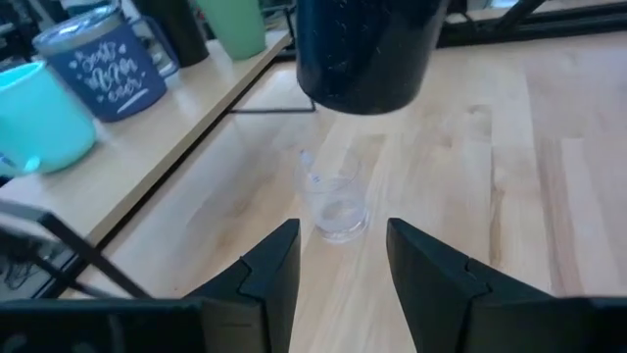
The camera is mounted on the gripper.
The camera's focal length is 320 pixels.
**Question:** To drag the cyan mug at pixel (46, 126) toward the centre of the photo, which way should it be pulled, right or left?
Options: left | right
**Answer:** right

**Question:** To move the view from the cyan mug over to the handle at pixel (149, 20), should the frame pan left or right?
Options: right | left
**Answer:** right

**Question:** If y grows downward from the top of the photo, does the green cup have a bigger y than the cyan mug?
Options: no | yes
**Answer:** no

